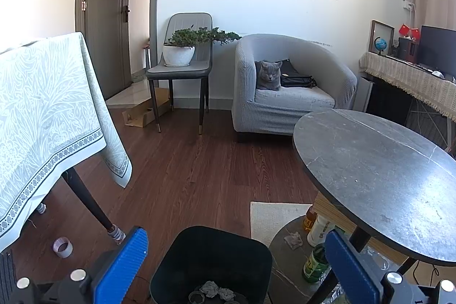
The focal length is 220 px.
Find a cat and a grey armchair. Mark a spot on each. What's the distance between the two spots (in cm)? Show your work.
Cat: pixel (267, 70), depth ≈ 108.8 cm
Grey armchair: pixel (269, 111), depth ≈ 121.0 cm
Difference across the image ≈ 19.8 cm
Depth difference = 121.0 − 108.8 = 12.2 cm
Distance = √(difference across the image² + depth difference²) = √(19.8² + 12.2²) = 23.3 cm
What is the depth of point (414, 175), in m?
0.308
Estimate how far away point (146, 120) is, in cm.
156.6
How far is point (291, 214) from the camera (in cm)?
93.2
